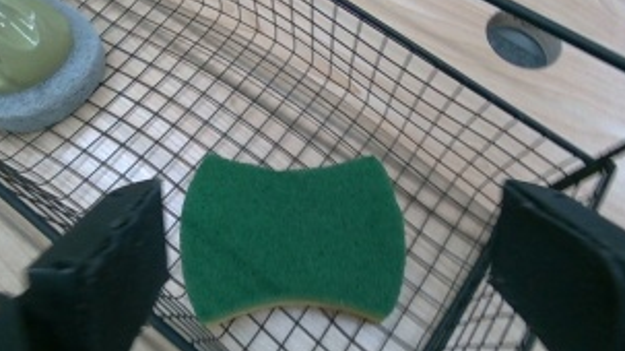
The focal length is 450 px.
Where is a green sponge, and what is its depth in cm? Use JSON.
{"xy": [293, 234], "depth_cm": 22.2}
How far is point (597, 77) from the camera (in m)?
0.278
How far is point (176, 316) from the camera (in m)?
0.204
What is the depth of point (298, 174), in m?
0.236
